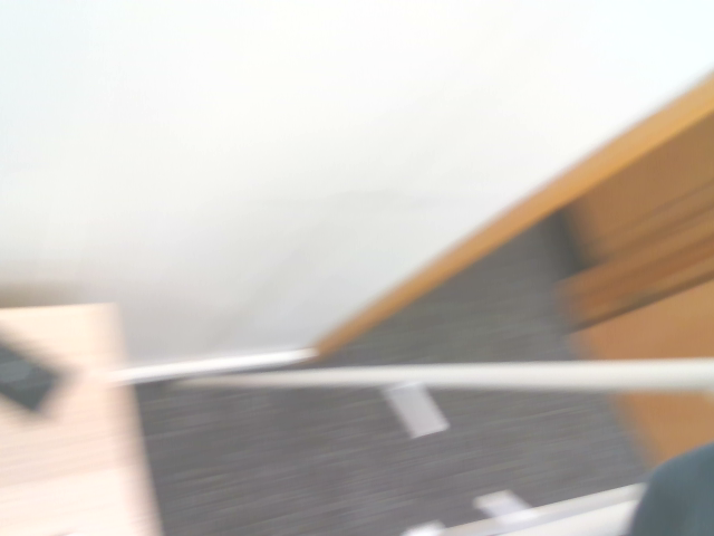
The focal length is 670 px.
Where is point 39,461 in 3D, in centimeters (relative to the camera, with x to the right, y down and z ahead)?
(-29.9, 18.7, 64.0)

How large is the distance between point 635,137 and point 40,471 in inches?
26.50

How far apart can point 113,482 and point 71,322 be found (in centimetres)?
16.6

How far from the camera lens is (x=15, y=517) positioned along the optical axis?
617mm

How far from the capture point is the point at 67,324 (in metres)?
0.693

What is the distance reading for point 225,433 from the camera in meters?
1.360

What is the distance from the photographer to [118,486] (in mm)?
662

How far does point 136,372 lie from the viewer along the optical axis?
1.315m

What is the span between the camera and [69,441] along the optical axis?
0.657 meters

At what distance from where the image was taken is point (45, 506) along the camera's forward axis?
630mm

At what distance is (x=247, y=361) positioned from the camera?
144.0 cm

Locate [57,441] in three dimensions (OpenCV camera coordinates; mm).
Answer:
(-287, 171, 652)

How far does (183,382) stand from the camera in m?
1.359

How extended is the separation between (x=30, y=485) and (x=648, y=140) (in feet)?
2.260

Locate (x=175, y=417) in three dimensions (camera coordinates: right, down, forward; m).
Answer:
(-0.357, 0.303, 1.330)
